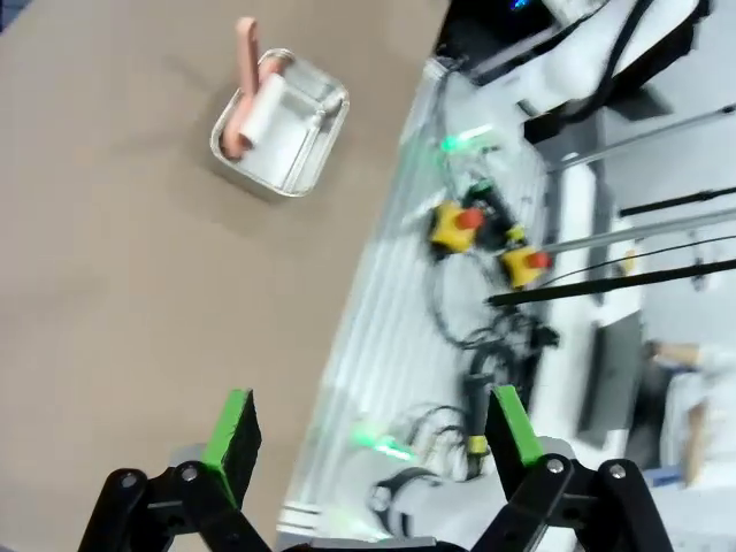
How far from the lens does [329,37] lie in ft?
1.896

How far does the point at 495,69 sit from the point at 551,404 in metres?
1.854

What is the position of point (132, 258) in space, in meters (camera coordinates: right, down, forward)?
(-0.254, -0.027, 0.406)

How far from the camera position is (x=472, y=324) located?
0.864m

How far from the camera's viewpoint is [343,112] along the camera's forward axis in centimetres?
50.5

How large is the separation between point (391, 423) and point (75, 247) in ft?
1.910

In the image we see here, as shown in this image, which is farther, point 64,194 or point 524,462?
point 64,194

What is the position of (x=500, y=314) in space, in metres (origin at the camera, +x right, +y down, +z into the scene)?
(0.305, 0.072, 0.909)

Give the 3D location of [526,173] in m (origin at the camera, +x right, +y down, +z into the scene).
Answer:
(0.434, -0.298, 1.050)

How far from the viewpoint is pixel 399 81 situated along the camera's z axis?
643 millimetres

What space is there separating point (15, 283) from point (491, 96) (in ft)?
2.915

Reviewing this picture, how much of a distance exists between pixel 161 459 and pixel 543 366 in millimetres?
834

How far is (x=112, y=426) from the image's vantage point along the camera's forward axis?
14.65 inches

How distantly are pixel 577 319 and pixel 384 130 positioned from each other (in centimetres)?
76.4

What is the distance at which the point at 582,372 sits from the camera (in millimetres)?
1014

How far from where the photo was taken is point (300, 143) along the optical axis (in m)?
0.532

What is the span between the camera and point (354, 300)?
0.720 meters

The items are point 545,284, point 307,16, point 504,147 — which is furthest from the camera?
point 545,284

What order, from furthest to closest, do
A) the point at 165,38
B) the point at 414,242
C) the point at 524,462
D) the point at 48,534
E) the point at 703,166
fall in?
the point at 703,166 → the point at 414,242 → the point at 165,38 → the point at 48,534 → the point at 524,462

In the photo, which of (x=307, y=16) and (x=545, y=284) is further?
(x=545, y=284)

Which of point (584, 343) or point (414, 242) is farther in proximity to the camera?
point (584, 343)

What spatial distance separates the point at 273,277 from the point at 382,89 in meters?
0.357

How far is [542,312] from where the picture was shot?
3.140ft
